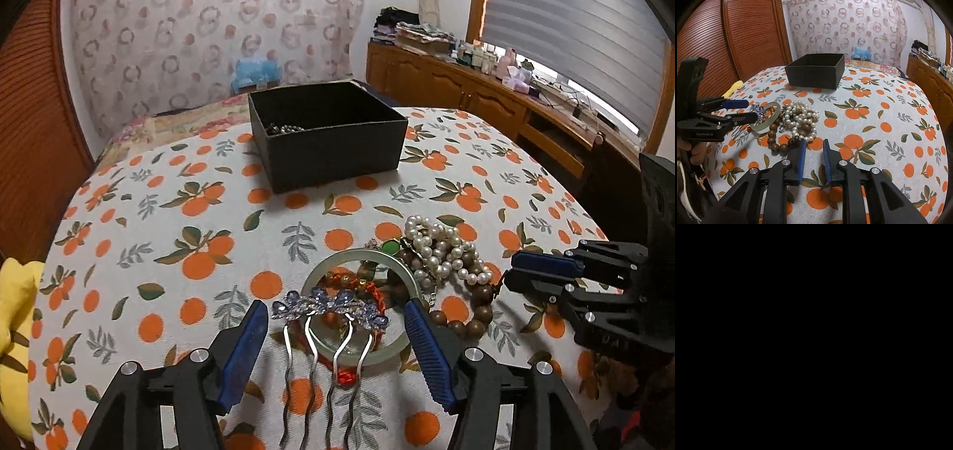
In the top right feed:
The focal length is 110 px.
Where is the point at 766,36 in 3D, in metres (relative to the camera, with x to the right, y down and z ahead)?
(-0.541, -0.900, 0.849)

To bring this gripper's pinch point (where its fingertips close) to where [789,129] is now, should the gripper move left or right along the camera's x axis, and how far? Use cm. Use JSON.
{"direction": "left", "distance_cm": 4.2}

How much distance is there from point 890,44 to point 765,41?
2.001m

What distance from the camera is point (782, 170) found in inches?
2.65

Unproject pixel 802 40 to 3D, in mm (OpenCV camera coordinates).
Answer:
(-245, -1594, 1827)

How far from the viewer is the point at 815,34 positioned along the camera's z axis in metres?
1.649

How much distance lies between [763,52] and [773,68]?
29.55 inches

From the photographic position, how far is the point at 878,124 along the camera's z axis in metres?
0.151

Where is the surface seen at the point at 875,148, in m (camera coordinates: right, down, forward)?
(0.084, 0.045, 0.124)

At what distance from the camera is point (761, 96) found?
0.865 ft

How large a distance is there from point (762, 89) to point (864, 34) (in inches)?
80.98

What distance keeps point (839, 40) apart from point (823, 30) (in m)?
0.384

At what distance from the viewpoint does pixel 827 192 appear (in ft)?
0.318

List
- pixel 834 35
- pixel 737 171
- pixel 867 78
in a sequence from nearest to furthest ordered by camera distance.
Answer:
pixel 737 171, pixel 867 78, pixel 834 35

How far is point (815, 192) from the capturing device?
0.098m

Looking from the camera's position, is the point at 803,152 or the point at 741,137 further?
the point at 741,137

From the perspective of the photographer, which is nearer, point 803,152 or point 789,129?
point 803,152

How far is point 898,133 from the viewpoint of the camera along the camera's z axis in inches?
5.12

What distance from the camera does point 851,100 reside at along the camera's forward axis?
201mm

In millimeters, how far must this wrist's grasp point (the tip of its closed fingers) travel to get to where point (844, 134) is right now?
49

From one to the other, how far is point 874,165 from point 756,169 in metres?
0.128

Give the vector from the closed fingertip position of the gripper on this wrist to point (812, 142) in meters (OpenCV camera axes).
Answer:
(-0.004, 0.001, 0.018)

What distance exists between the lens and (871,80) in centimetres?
25.3

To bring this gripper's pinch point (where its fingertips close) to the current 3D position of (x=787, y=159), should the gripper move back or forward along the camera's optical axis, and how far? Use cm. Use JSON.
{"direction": "back", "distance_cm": 5.0}

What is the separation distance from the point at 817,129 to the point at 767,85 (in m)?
0.251

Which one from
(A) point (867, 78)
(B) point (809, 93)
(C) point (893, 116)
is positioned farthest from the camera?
(A) point (867, 78)
